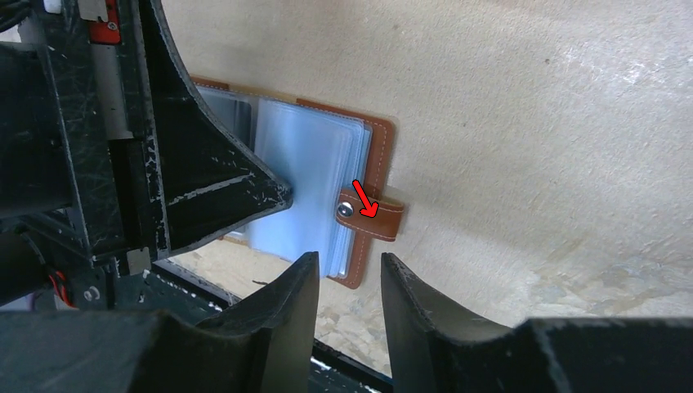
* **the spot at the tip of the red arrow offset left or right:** Right 1.2 cm.
